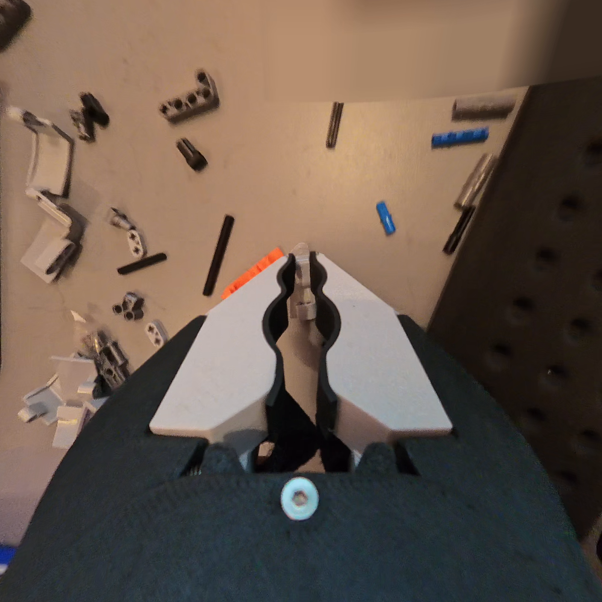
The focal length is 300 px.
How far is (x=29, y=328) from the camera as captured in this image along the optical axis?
0.200 meters

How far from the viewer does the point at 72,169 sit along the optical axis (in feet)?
0.578

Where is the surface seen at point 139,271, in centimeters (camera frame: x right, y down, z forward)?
(-9.6, -1.8, 18.0)

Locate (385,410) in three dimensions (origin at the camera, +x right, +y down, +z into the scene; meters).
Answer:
(0.019, 0.024, 0.068)

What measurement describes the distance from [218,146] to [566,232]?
167mm

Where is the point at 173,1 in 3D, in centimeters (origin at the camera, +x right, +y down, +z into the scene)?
(-6.6, -15.5, 15.0)

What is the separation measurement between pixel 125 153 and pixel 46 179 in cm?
5.2

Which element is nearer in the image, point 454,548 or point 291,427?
point 454,548

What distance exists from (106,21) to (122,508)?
22.7cm

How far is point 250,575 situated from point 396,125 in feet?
0.552

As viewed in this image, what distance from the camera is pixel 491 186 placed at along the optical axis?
13.5 centimetres

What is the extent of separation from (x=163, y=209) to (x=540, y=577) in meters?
0.192

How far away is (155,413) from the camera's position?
68 mm

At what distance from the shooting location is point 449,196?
5.72 inches

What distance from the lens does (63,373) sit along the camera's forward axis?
0.183m

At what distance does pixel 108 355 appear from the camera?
190 millimetres

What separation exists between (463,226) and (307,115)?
0.311 ft

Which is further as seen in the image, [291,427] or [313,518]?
[291,427]

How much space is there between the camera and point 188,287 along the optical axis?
177 millimetres

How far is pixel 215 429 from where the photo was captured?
0.065 meters
